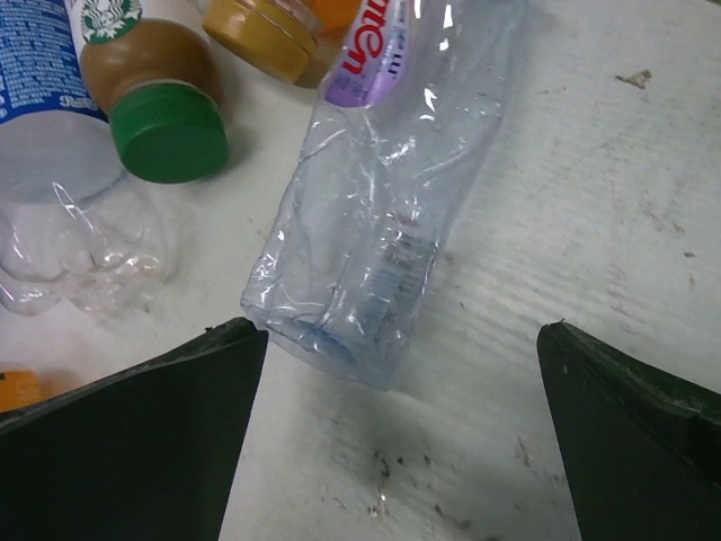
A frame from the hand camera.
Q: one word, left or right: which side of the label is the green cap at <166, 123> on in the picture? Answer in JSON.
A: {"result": "left"}
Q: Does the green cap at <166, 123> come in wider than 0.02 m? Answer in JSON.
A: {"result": true}
